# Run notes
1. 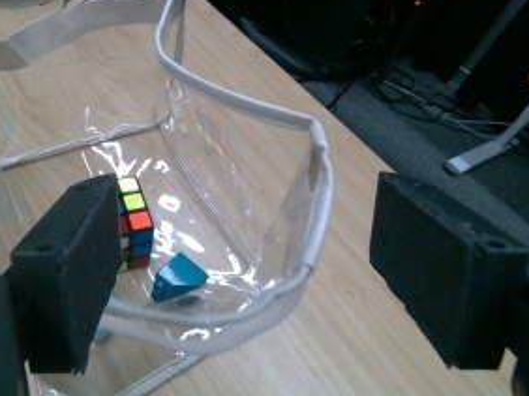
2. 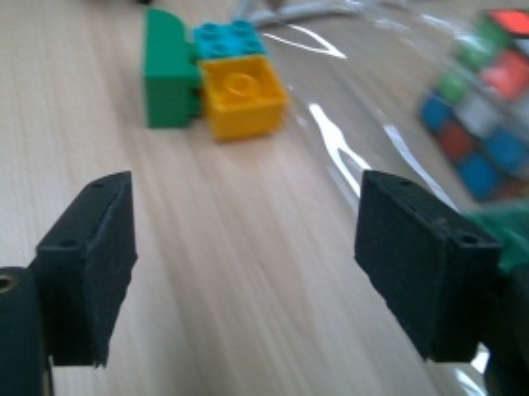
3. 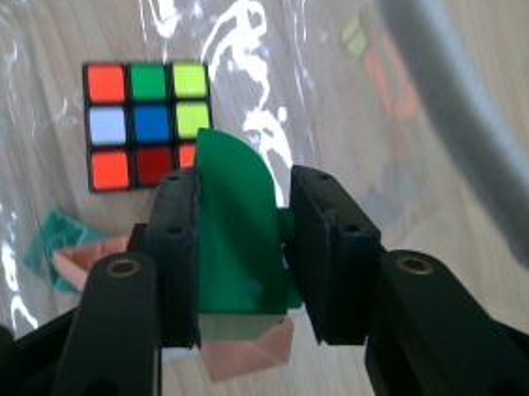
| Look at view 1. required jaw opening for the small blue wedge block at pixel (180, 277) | 3 cm |
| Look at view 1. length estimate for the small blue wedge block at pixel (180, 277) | 4 cm |
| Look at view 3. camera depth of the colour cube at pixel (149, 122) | 18 cm |
